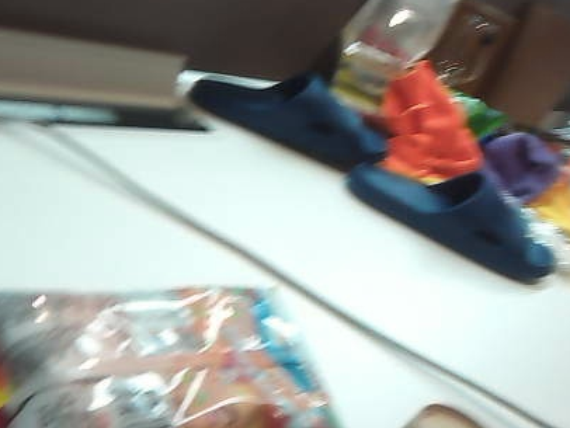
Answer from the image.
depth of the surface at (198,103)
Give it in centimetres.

85.0 centimetres

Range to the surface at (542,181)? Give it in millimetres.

1010 millimetres

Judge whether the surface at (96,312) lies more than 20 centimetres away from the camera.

yes

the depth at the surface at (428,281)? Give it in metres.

0.700 metres

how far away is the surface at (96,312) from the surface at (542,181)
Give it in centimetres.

87.1 centimetres

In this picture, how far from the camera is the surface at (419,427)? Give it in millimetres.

325 millimetres

